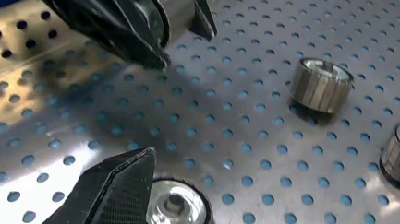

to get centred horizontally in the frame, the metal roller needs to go left.
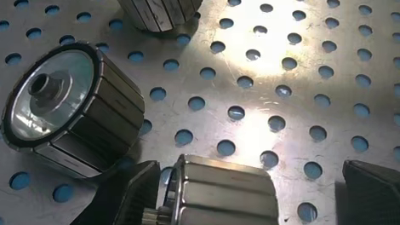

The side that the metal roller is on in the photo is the left.
